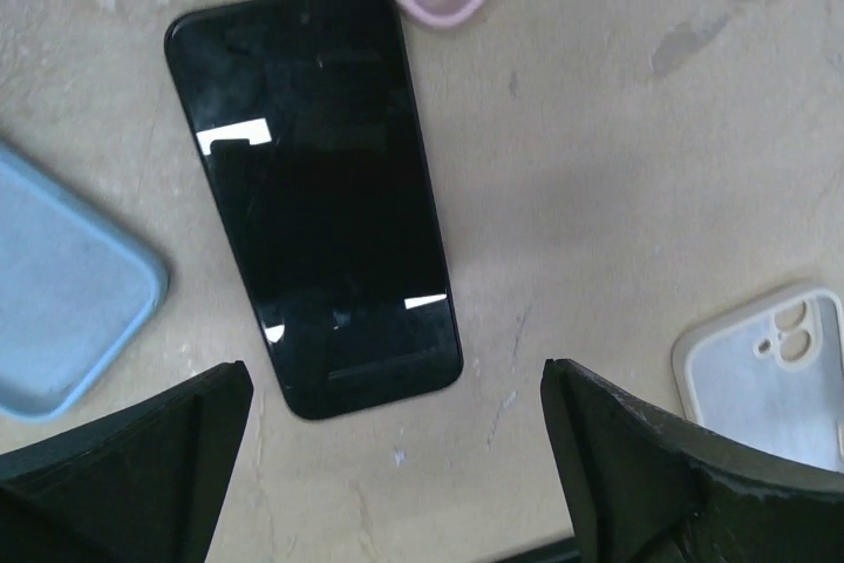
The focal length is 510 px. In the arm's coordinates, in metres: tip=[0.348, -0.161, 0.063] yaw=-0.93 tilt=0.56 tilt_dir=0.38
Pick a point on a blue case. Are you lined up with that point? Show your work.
Blue case: at (41, 284)
Going straight down, the gripper lands at: (384, 321)
Gap right in the image ≈ -0.114 m
Gap up in the image ≈ 0.019 m
Image right, in the arm's axes = (cos(yaw), sin(yaw)) = (cos(-0.93), sin(-0.93)) = (0.598, -0.802)
Image up, in the arm's axes = (-sin(yaw), cos(yaw)) = (0.802, 0.598)
Move = gap right · image right + gap up · image up = -0.114 · (0.598, -0.802) + 0.019 · (0.802, 0.598) = (-0.053, 0.103) m
Target = tip + move = (0.348, -0.161) + (-0.053, 0.103) = (0.295, -0.058) m
Distance to move = √((-0.053)² + 0.103²) = 0.116 m
Lined up (within 0.02 m)? 0.116 ≥ 0.02, so no
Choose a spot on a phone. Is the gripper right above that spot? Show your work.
Phone: at (290, 67)
Going straight down, the gripper lands at: (384, 321)
Gap right in the image ≈ -0.028 m
Gap up in the image ≈ 0.087 m
Image right, in the arm's axes = (cos(yaw), sin(yaw)) = (cos(-0.93), sin(-0.93)) = (0.598, -0.802)
Image up, in the arm's axes = (-sin(yaw), cos(yaw)) = (0.802, 0.598)
Move = gap right · image right + gap up · image up = -0.028 · (0.598, -0.802) + 0.087 · (0.802, 0.598) = (0.053, 0.074) m
Target = tip + move = (0.348, -0.161) + (0.053, 0.074) = (0.401, -0.087) m
Distance to move = √(0.053² + 0.074²) = 0.091 m
Lined up (within 0.02 m)? 0.091 ≥ 0.02, so no
